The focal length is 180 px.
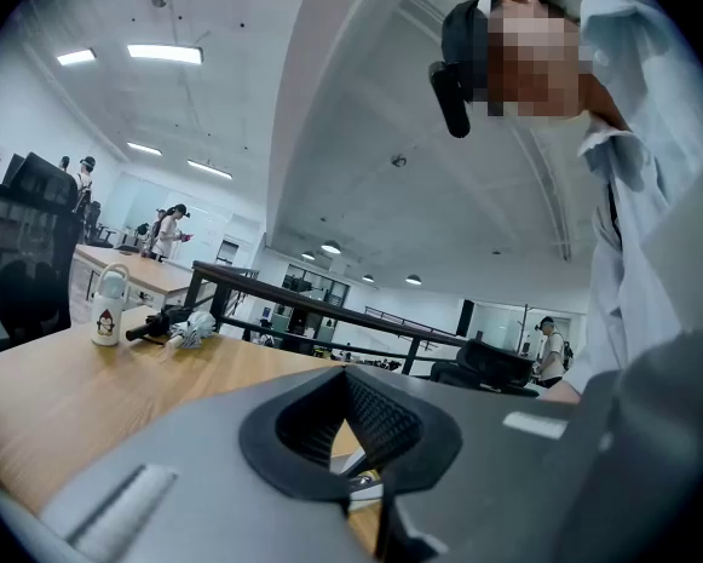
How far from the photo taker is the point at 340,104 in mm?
1931

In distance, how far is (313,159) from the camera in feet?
10.639

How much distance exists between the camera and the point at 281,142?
1.299 m

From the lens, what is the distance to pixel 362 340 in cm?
759.9

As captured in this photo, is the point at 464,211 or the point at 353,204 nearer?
the point at 464,211

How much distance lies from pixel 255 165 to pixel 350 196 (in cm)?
273.0

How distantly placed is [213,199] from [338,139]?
3.973 meters

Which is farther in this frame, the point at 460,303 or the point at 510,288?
the point at 460,303

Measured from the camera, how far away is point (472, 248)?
479.7 centimetres

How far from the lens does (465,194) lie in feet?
9.723

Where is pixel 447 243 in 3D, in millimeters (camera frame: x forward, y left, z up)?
(5044, -2857, 1101)

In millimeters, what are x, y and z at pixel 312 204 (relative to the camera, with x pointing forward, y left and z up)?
(5006, 1127, 2280)

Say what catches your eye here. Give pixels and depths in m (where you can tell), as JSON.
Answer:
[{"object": "folded umbrella", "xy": [179, 326], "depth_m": 0.444}, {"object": "white bottle", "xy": [107, 308]}]

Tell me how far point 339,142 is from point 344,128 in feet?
1.055

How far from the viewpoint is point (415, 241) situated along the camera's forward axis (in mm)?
5471

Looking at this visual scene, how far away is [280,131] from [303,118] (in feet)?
0.907

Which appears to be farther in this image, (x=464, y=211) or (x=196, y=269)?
(x=464, y=211)

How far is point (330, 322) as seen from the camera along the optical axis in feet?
29.811
